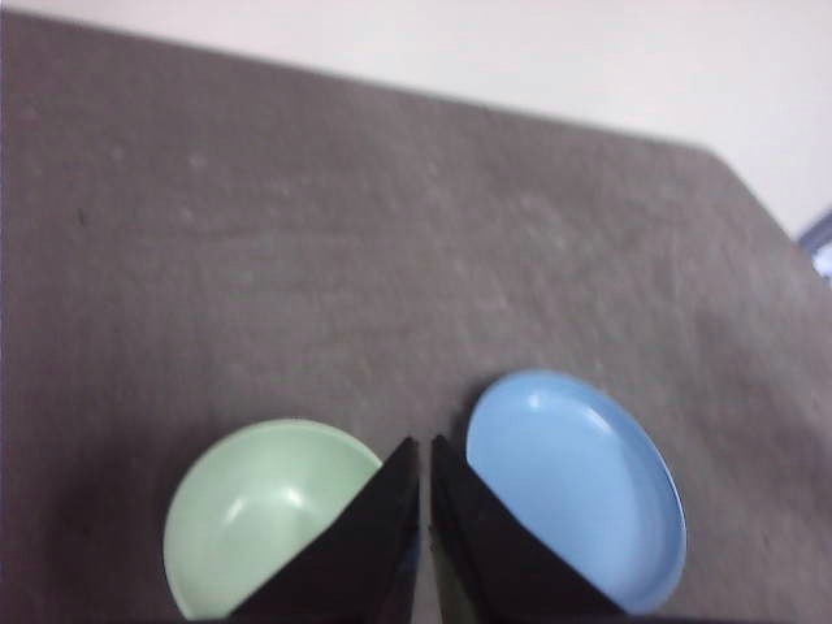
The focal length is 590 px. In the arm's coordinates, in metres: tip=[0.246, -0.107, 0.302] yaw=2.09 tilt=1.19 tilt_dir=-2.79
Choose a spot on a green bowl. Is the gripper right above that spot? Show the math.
Green bowl: at (260, 510)
Going straight down, the gripper lands: below the image
Error right in the image: about -0.007 m
Error up in the image: about 0.116 m
Image right, in the arm's axes = (cos(yaw), sin(yaw)) = (cos(2.09), sin(2.09)) = (-0.496, 0.868)
Image up, in the arm's axes = (-sin(yaw), cos(yaw)) = (-0.868, -0.496)
Move = error right * image right + error up * image up = -0.007 * (-0.496, 0.868) + 0.116 * (-0.868, -0.496) = (-0.097, -0.064) m
Target = tip + move = (0.246, -0.107) + (-0.097, -0.064) = (0.149, -0.171) m
Distance to move = sqrt((-0.097)^2 + (-0.064)^2) = 0.116 m
Lined up (within 0.02 m)? 0.116 >= 0.02, so no
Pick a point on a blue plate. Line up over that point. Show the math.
Blue plate: at (585, 475)
Going straight down, the gripper lands: below the image
Error right in the image: about 0.254 m
Error up in the image: about 0.196 m
Image right, in the arm's axes = (cos(yaw), sin(yaw)) = (cos(2.09), sin(2.09)) = (-0.496, 0.868)
Image up, in the arm's axes = (-sin(yaw), cos(yaw)) = (-0.868, -0.496)
Move = error right * image right + error up * image up = 0.254 * (-0.496, 0.868) + 0.196 * (-0.868, -0.496) = (-0.296, 0.123) m
Target = tip + move = (0.246, -0.107) + (-0.296, 0.123) = (-0.050, 0.016) m
Distance to move = sqrt((-0.296)^2 + 0.123^2) = 0.321 m
Lined up before moving (within 0.02 m)? 0.321 >= 0.02, so no
